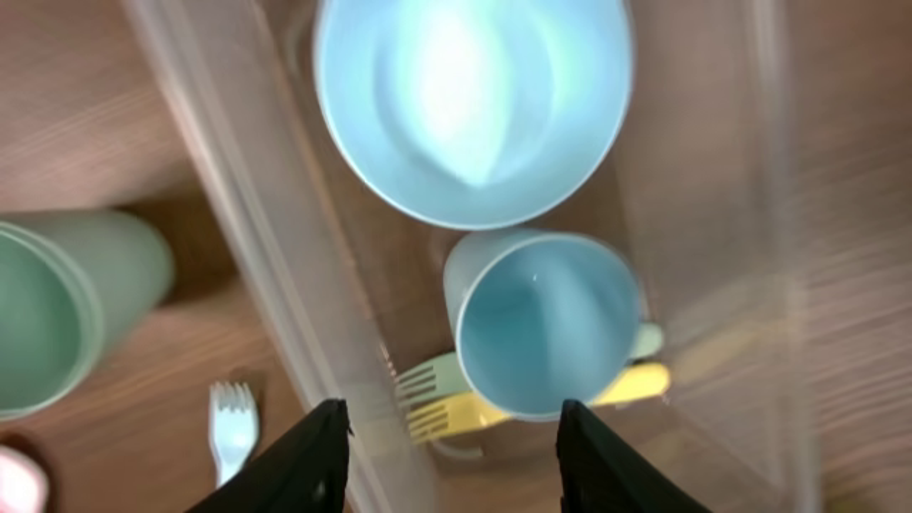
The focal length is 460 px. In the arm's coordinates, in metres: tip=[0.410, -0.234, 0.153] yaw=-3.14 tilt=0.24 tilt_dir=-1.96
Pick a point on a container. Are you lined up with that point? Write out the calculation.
Container: pixel (244, 185)
Where the gripper would land: (427, 250)
Offset right in the image ≈ -0.094 m
Offset up in the image ≈ 0.035 m
Image right, in the arm's axes = (cos(yaw), sin(yaw)) = (cos(-3.14), sin(-3.14)) = (-1.000, -0.002)
Image up, in the arm's axes = (-sin(yaw), cos(yaw)) = (0.002, -1.000)
Move = offset right × image right + offset up × image up = -0.094 × (-1.000, -0.002) + 0.035 × (0.002, -1.000) = (0.094, -0.035) m
New position = tip + move = (0.410, -0.234) + (0.094, -0.035) = (0.504, -0.269) m
Distance to move = √(0.094² + (-0.035)²) = 0.100 m
Lined up (within 0.02 m)? 0.100 ≥ 0.02, so no
